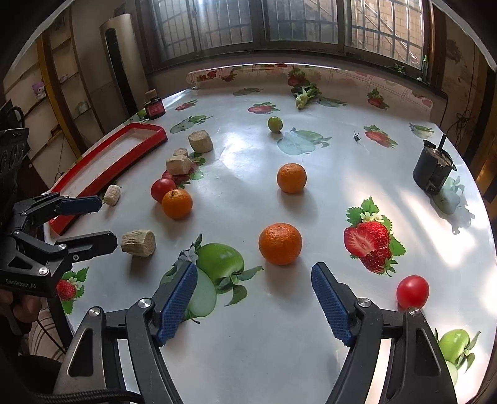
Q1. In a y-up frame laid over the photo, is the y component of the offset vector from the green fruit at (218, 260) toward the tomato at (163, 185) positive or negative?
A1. positive

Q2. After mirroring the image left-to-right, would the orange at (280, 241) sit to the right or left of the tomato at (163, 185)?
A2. left

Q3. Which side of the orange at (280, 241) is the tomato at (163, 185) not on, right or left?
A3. right

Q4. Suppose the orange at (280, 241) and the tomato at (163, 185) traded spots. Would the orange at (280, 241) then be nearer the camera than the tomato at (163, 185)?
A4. no

